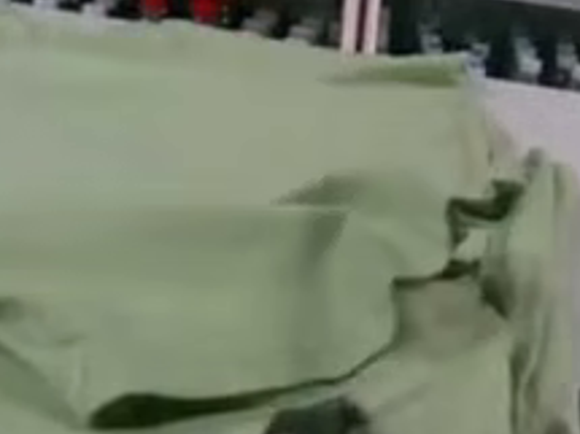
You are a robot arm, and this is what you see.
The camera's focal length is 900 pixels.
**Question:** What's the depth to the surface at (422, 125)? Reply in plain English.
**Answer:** The depth is 42.6 cm.

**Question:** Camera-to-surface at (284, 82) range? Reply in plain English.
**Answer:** 46.9 cm, roughly.

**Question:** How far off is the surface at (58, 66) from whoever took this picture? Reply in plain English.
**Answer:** Roughly 44.4 cm from the viewpoint.

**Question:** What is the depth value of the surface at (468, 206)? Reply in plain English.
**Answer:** It's about 34.2 cm away.

